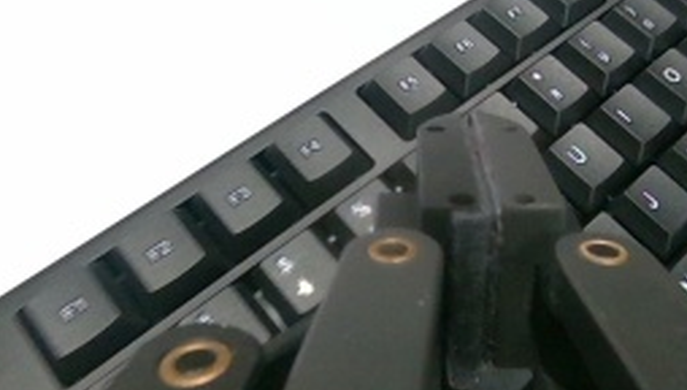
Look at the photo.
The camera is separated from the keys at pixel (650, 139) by 0.130 metres.
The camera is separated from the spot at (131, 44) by 0.179 metres.
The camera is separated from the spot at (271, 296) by 0.117 metres.
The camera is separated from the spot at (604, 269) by 0.070 metres.
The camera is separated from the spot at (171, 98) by 0.168 metres.
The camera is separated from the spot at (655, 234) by 0.120 metres.
